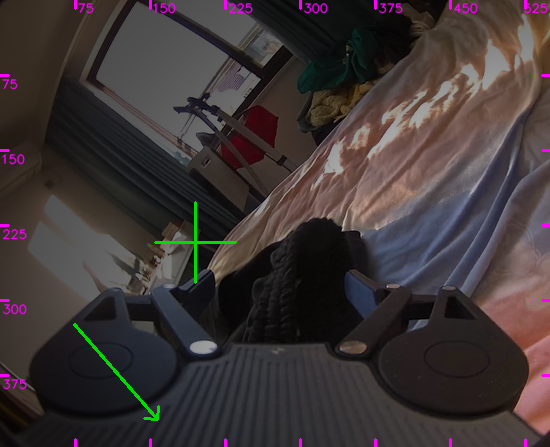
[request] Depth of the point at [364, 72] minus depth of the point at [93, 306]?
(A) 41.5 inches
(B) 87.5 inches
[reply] (A)
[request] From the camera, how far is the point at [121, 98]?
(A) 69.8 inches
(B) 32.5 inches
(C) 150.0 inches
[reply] (A)
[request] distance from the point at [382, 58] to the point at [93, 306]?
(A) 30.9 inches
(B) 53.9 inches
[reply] (B)
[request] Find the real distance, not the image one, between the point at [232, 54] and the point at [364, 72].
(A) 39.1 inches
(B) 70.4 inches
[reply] (A)
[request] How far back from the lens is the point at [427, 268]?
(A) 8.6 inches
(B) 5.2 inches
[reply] (A)
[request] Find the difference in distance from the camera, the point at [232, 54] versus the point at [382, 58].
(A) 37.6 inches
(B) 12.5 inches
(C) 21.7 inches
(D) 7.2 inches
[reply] (C)
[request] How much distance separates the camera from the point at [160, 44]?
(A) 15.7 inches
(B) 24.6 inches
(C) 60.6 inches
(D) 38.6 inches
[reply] (C)
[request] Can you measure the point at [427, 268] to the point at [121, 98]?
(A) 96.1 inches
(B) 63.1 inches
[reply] (A)
